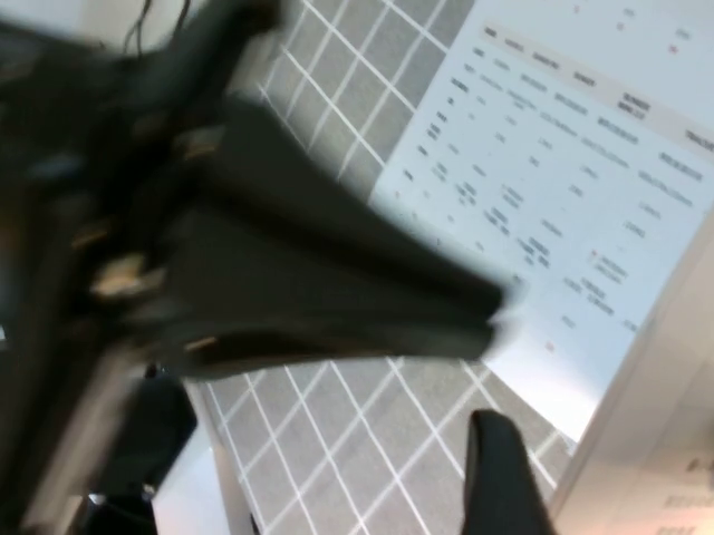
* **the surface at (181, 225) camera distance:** 14 centimetres
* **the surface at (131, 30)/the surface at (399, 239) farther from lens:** the surface at (131, 30)
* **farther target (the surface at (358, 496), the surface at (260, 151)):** the surface at (358, 496)
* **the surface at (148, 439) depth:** 55 centimetres
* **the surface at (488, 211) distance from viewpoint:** 36 centimetres
